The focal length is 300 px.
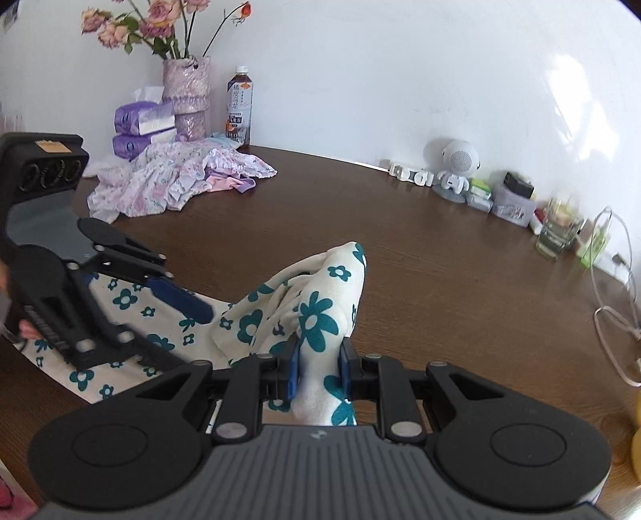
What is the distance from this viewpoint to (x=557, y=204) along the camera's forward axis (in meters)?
0.528

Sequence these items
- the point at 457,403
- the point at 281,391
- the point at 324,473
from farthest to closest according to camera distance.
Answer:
1. the point at 281,391
2. the point at 457,403
3. the point at 324,473

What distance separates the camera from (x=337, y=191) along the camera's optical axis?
21.37 inches

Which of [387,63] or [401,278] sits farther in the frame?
[387,63]

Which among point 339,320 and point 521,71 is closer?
point 339,320

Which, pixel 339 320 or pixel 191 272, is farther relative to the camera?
pixel 191 272

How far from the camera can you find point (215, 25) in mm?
517

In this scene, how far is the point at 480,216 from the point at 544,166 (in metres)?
0.242

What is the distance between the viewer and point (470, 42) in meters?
0.437

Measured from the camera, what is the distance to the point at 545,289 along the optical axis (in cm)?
39.4

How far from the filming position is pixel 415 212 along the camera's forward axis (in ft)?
1.712

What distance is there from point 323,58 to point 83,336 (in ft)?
2.249

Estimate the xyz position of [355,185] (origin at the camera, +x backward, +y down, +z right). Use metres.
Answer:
(-0.575, -0.170, 0.068)

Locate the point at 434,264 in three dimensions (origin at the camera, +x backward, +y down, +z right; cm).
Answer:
(-40.5, -1.0, 16.1)

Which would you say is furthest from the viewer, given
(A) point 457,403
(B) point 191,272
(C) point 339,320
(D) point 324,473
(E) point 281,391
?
(B) point 191,272

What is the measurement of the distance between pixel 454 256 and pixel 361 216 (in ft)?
0.532

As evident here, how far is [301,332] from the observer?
0.136m

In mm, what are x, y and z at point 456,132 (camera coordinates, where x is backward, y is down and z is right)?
(-577, -315, 306)

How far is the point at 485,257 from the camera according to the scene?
1.446ft

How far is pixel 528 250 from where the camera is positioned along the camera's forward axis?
48.9 centimetres

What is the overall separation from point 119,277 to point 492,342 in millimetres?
379

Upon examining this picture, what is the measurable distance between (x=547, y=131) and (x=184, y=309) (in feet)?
2.540

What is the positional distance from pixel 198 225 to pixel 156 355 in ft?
0.971
